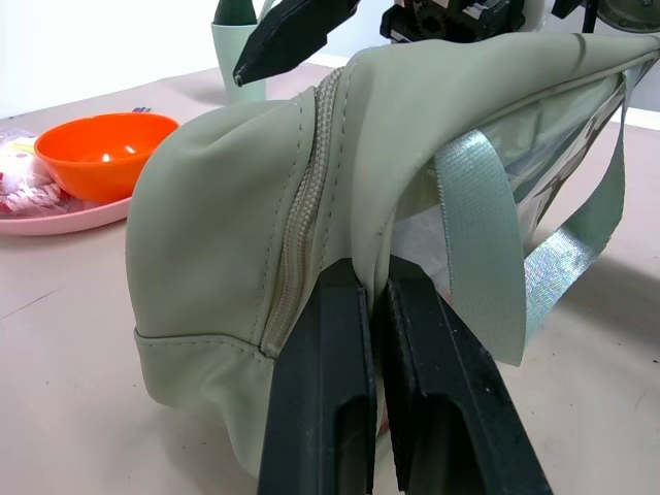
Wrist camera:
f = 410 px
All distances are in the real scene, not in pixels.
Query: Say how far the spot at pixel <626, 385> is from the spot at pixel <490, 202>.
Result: The actual distance between the spot at pixel <626, 385> and the spot at pixel <490, 202> is close to 17.2 centimetres.
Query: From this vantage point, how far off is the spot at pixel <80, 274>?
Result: From the lens, the spot at pixel <80, 274> is about 27.1 centimetres away.
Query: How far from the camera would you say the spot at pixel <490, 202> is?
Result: The z-distance from the camera to the spot at pixel <490, 202> is 9.5 centimetres.
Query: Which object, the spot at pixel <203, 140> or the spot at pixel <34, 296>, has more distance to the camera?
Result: Between the spot at pixel <203, 140> and the spot at pixel <34, 296>, the greater distance from the camera belongs to the spot at pixel <34, 296>.
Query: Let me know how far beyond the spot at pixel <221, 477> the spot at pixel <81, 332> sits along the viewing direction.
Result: The spot at pixel <81, 332> is more remote from the camera than the spot at pixel <221, 477> by 6.4 centimetres.
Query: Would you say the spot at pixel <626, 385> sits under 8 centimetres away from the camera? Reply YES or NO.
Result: NO
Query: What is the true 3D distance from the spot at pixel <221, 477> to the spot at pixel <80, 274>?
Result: The distance separating the spot at pixel <221, 477> and the spot at pixel <80, 274> is roughly 18.0 centimetres.
